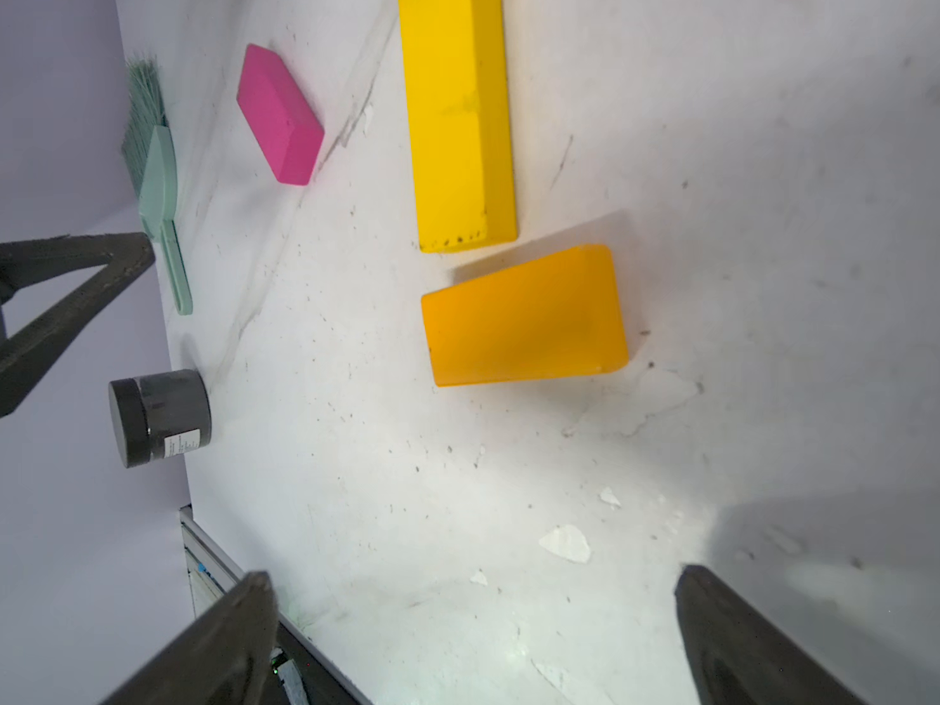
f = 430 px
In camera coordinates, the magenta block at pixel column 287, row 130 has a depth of one hundred eighty-nine millimetres.
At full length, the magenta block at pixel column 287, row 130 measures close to sixty-five millimetres.
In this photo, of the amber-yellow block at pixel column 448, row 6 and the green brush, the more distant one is the green brush.
